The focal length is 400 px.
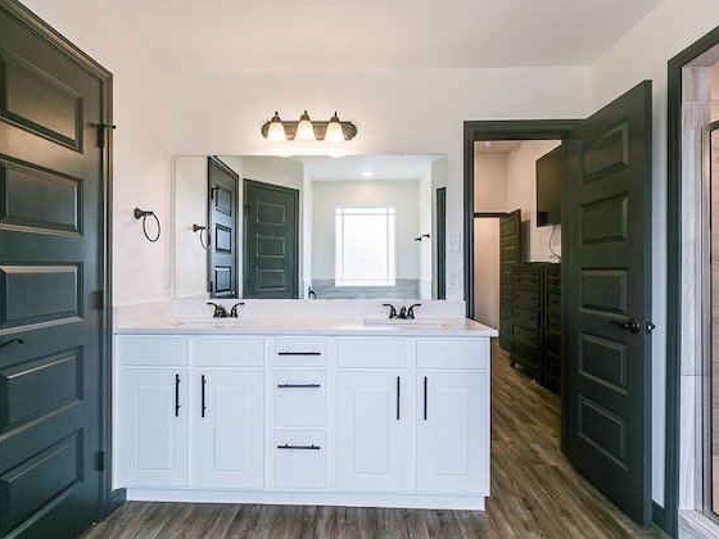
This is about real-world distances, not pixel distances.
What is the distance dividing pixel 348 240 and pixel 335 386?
1.06 metres

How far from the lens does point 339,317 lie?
2.61 metres

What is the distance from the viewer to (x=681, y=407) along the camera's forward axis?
1.89m

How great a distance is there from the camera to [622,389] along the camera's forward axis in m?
2.05

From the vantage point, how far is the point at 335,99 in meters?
2.61

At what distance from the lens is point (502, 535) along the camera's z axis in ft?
6.09

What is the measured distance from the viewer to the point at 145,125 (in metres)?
2.31

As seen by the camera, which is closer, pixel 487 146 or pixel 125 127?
pixel 125 127

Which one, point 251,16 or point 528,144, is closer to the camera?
point 251,16

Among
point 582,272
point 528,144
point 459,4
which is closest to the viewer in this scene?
point 459,4

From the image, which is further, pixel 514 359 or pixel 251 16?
pixel 514 359

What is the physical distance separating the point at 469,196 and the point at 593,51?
109 centimetres

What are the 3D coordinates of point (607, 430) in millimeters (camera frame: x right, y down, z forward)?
(1305, 850, 2156)

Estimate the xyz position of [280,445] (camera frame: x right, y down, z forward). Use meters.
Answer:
(-0.41, 0.90, 2.02)

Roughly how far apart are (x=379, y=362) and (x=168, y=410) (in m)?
1.11

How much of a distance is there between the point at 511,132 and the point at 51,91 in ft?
8.11

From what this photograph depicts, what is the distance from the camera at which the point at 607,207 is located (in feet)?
6.97

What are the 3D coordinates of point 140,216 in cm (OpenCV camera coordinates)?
(-124, -30, 221)

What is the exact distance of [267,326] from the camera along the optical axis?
2210 mm

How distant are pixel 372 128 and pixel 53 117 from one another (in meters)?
1.72

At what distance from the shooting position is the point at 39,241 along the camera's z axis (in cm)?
153

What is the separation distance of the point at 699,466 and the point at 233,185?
2.92m

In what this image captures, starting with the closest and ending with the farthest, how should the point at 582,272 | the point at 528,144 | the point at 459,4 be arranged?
the point at 459,4 → the point at 582,272 → the point at 528,144
